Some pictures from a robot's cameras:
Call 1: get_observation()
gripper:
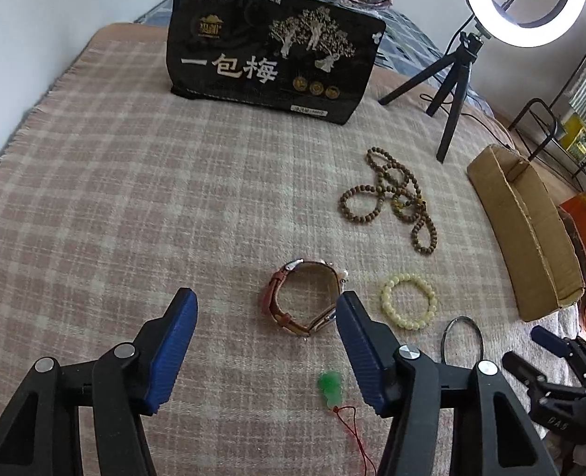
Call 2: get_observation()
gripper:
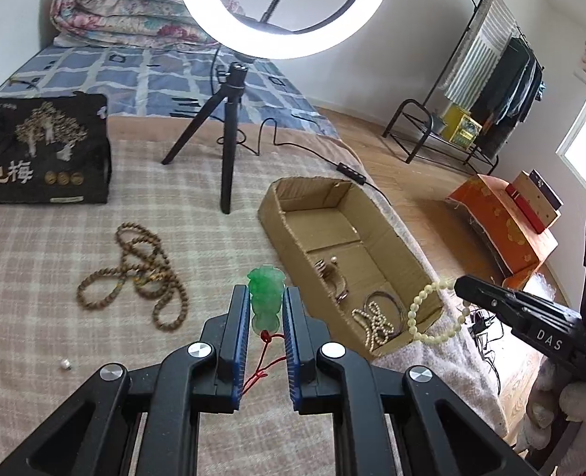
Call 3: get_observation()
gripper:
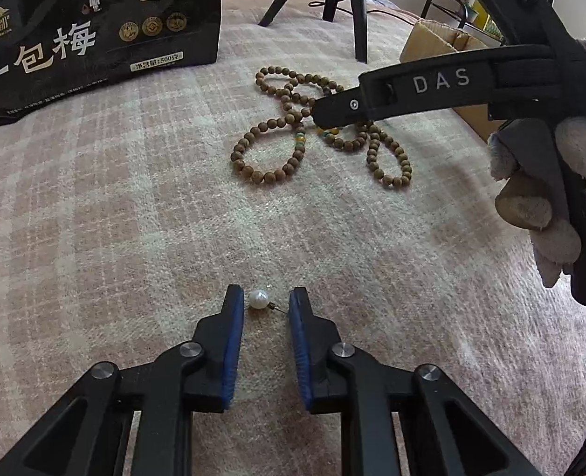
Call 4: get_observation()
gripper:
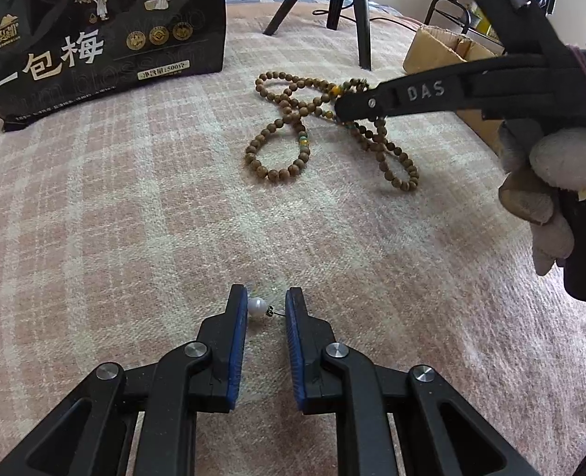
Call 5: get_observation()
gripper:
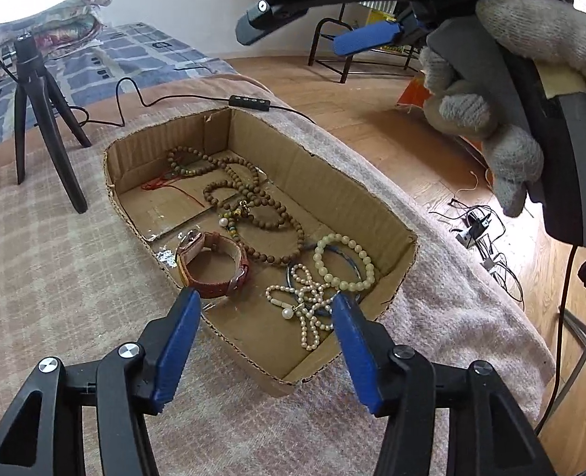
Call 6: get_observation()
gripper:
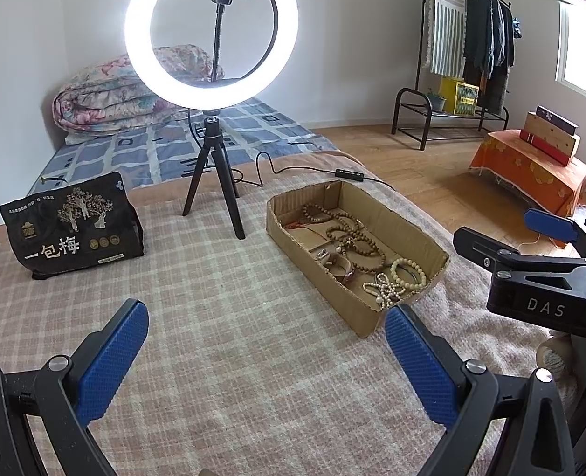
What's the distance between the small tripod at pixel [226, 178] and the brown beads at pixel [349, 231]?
22.1 cm
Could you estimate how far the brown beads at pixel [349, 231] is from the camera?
47.2 cm
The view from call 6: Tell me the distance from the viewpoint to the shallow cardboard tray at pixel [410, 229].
42.4 cm
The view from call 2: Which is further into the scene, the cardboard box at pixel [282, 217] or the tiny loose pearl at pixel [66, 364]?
the cardboard box
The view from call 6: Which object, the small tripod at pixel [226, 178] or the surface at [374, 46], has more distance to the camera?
the surface at [374, 46]
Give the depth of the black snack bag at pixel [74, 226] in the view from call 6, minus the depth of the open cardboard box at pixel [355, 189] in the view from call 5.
9.7 cm
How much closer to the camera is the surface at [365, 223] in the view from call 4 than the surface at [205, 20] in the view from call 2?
5.7 cm
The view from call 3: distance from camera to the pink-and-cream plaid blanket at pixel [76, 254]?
11.5 cm
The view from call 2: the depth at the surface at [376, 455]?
4.6 cm
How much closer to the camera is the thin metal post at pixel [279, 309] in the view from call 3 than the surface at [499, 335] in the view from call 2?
89.4 cm
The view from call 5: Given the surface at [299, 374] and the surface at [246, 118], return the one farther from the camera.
the surface at [246, 118]
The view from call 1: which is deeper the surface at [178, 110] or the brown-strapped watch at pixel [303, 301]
the surface at [178, 110]
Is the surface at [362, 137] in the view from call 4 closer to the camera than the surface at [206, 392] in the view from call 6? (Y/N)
Y
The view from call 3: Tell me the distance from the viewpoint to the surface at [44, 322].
9.5 cm
